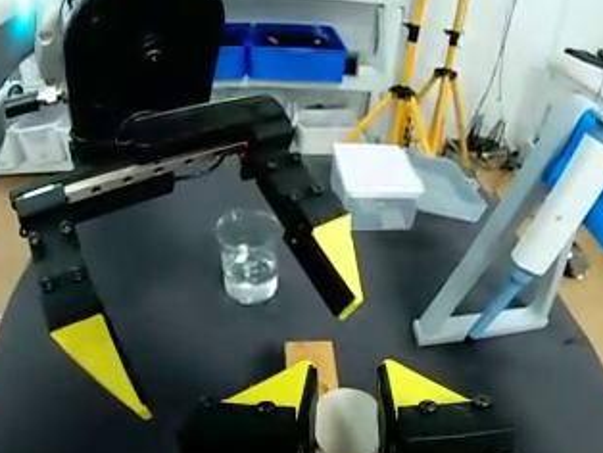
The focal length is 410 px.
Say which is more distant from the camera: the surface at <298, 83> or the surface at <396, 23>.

the surface at <396, 23>

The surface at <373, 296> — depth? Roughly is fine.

0.4 meters

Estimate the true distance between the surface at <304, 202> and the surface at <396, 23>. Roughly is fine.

2.2 meters

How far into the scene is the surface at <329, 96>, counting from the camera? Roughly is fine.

2.2 meters

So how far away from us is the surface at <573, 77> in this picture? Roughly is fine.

1.8 meters

